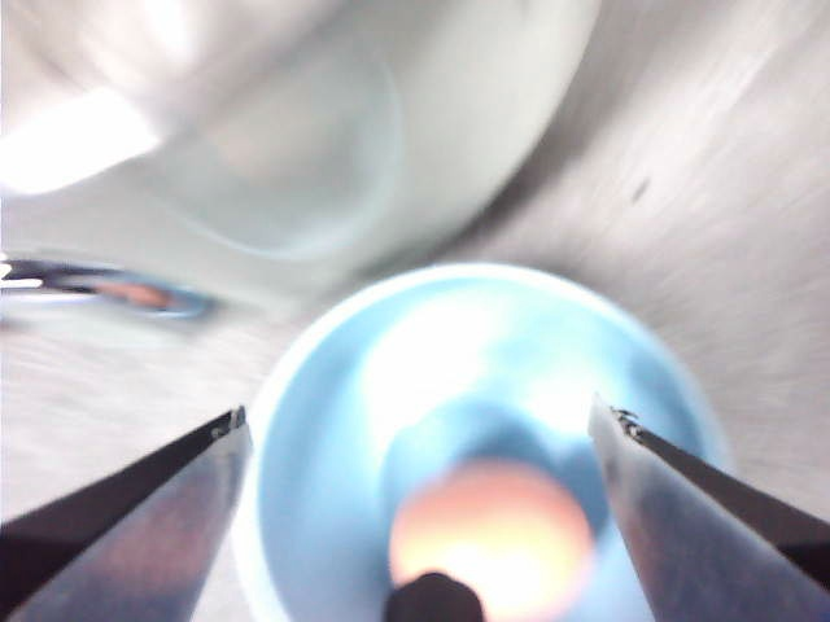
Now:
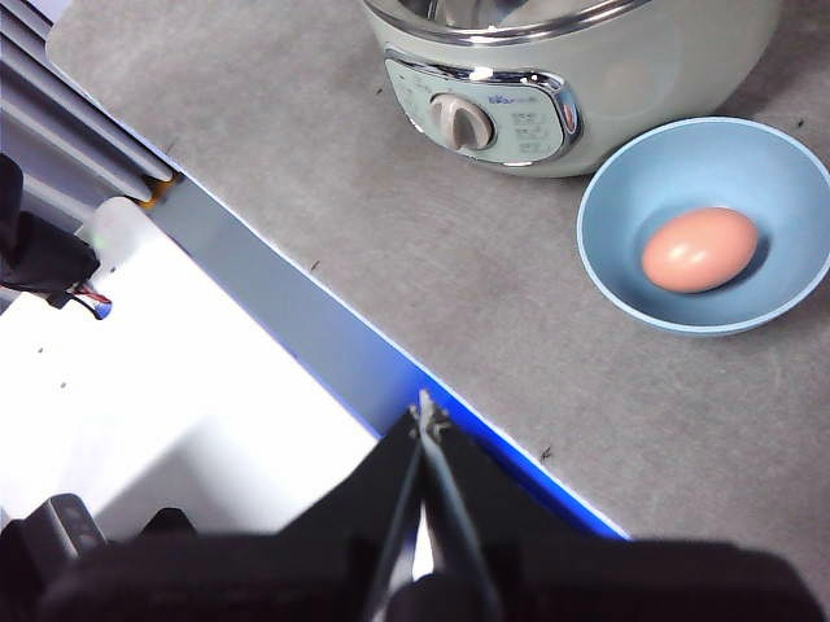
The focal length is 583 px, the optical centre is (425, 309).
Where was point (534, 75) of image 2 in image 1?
out of view
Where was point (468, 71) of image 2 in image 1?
out of view
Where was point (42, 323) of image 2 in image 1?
out of view
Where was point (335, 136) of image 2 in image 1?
out of view
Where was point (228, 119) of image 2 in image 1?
out of view
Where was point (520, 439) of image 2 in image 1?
out of view
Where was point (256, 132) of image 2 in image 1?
out of view
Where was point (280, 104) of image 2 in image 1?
out of view
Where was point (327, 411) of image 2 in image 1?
out of view
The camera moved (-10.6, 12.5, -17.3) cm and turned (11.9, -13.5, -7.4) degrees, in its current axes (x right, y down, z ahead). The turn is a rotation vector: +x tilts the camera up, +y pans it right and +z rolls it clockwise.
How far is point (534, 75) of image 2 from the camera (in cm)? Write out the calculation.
Same point in image 1: out of view, so can't triangulate
Depth by eye ≈ 28.9 cm
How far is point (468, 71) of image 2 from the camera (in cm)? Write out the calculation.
Same point in image 1: out of view, so can't triangulate
Depth by eye ≈ 29.9 cm
